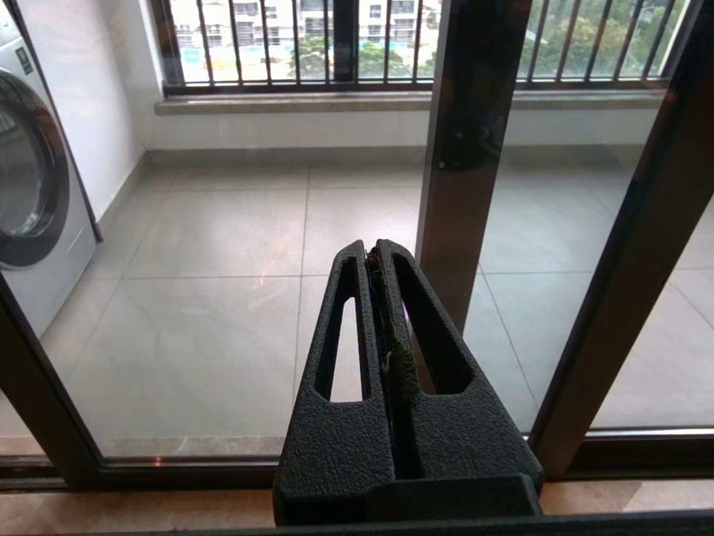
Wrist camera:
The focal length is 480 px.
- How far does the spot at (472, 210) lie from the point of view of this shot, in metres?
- 0.577 metres
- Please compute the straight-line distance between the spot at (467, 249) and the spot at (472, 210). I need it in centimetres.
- 6.0 centimetres
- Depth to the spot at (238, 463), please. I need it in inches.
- 37.3 inches
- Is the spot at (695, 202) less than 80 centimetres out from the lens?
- Yes
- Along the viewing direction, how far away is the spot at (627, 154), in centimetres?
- 51.2 centimetres
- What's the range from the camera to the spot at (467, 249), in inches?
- 24.3 inches
